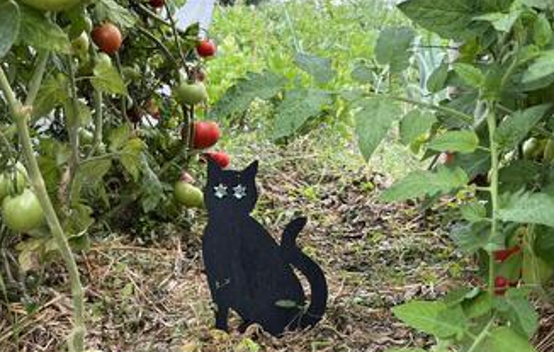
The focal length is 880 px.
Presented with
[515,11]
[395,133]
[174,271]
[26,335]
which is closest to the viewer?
[515,11]

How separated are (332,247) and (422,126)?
45.8 inches

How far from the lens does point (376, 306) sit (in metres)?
1.72

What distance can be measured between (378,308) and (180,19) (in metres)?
2.00

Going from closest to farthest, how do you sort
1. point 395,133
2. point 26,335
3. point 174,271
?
1. point 26,335
2. point 174,271
3. point 395,133

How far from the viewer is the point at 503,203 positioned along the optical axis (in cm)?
87

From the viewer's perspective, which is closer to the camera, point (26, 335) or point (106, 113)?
point (26, 335)

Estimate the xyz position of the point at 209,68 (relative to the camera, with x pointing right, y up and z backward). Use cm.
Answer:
(-27, 43, -357)

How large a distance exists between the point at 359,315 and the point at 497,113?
2.31 ft

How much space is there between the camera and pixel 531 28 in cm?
95

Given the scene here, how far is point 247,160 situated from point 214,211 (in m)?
1.19

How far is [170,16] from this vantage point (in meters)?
1.92

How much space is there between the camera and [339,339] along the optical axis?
1.60 metres

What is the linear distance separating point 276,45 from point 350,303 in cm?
266

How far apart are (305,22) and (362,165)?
1.99 metres

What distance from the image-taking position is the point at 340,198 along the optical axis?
8.18 feet

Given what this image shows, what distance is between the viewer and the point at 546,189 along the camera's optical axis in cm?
94

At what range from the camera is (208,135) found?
203cm

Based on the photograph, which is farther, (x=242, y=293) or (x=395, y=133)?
(x=395, y=133)

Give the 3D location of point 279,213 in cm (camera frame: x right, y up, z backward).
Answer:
(1, -10, -231)

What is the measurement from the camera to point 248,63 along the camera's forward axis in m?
3.85

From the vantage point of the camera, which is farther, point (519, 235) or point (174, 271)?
point (174, 271)

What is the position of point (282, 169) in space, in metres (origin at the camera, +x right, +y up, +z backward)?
(0.02, 0.02, -2.75)
